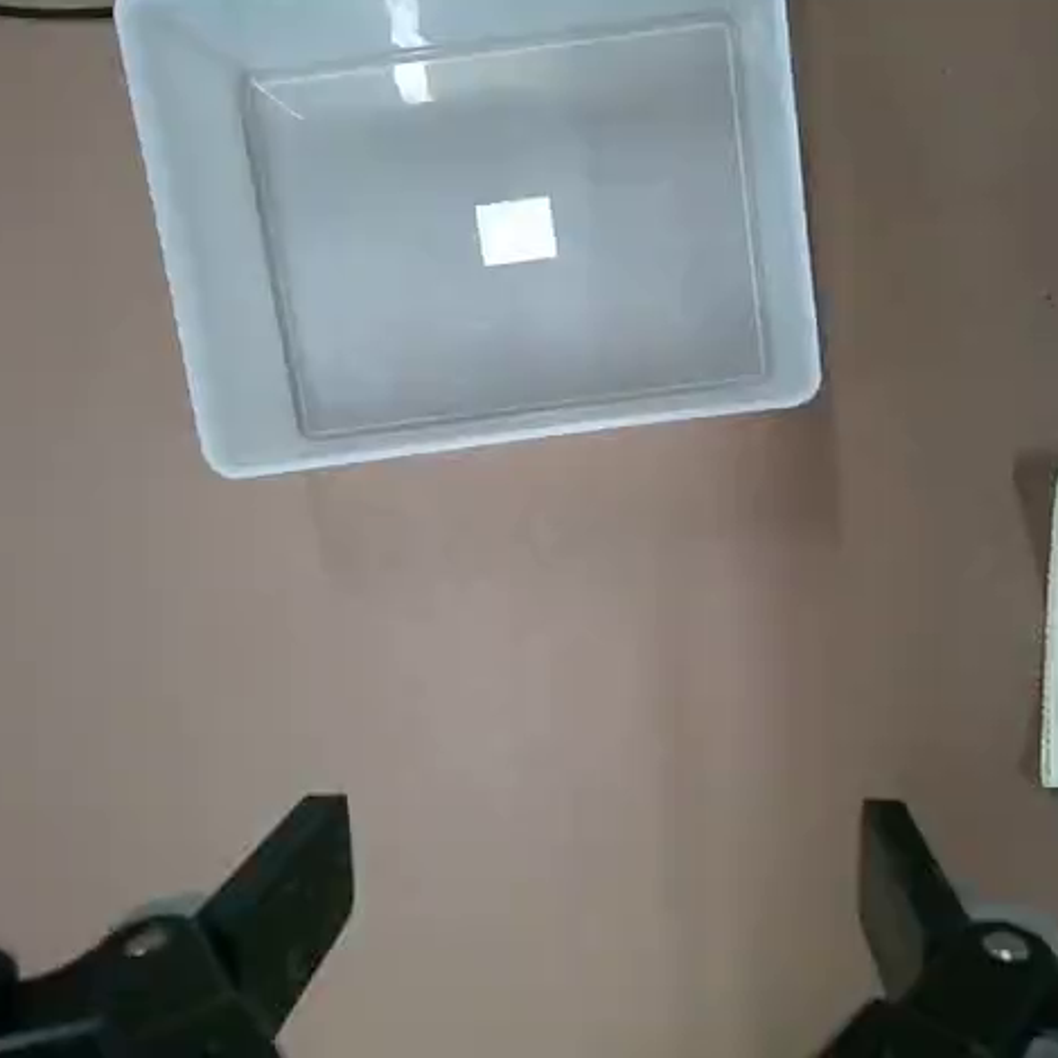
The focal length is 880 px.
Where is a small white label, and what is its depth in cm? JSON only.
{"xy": [517, 231], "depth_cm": 53.4}
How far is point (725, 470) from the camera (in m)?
0.55
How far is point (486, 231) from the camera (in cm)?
53.3
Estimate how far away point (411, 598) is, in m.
0.56
